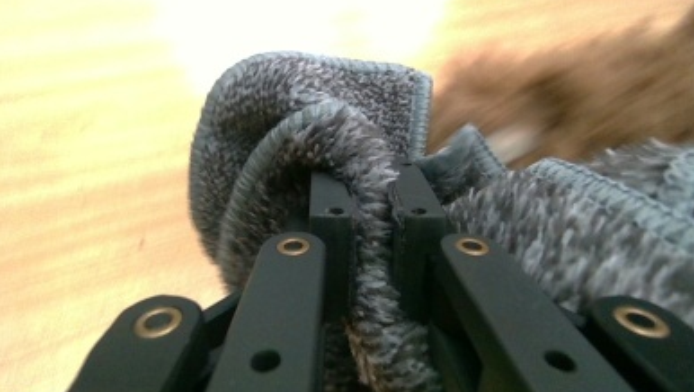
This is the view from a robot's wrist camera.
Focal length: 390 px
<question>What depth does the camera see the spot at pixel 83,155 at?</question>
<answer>around 20.3cm</answer>
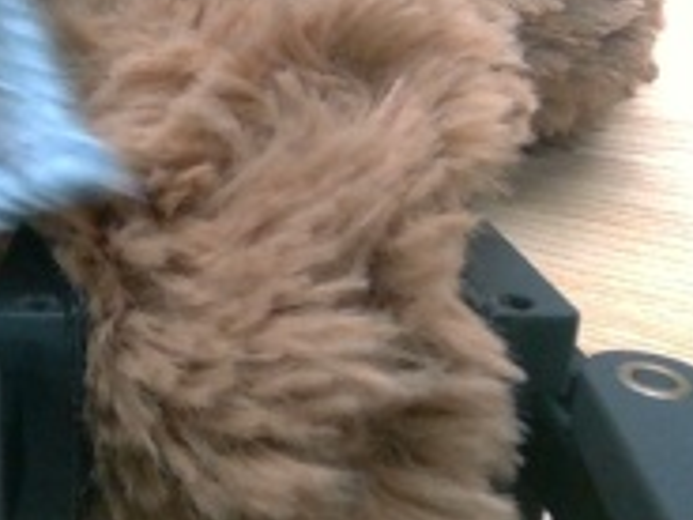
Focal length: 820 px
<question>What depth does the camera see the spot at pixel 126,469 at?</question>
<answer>around 7.3cm</answer>
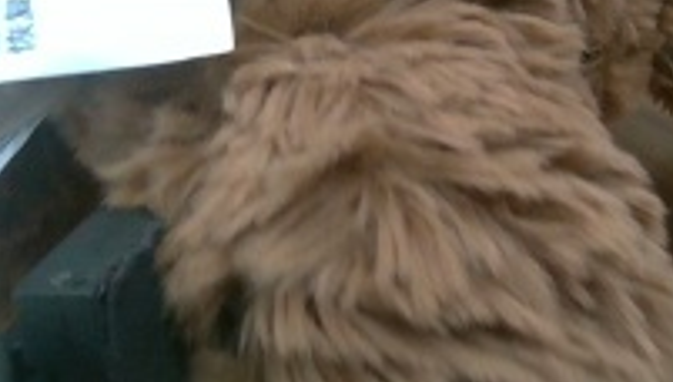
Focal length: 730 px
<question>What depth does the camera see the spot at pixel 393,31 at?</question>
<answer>around 8.7cm</answer>
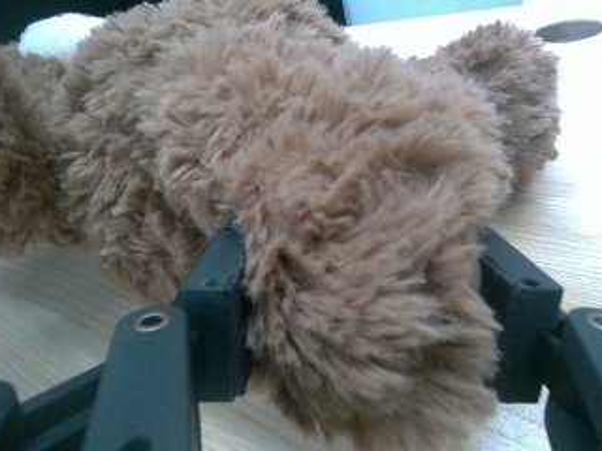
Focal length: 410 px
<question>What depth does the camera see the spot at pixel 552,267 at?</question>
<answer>around 15.3cm</answer>
